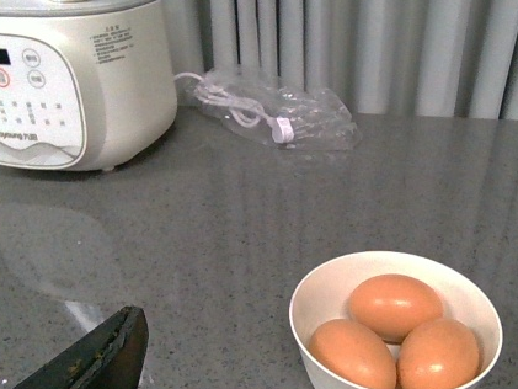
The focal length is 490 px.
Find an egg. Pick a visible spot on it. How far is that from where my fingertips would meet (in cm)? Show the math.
Where the fingertips would meet: pixel (336, 325), depth ≈ 10.0 cm
Egg: pixel (343, 345), depth ≈ 26.4 cm
Forward = object depth − fingertip depth = 26.4 − 10.0 = 16.4 cm
Right of the fingertips ≈ 1.7 cm
Down from the fingertips ≈ 4.7 cm
Total distance = √(forward² + right² + down²) = √(16.4² + 1.7² + 4.7²) = 17.1 cm
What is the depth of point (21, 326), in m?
0.33
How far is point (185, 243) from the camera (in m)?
0.42
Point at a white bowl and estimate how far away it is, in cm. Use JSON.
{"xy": [319, 296], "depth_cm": 31.1}
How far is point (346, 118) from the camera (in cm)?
61.1
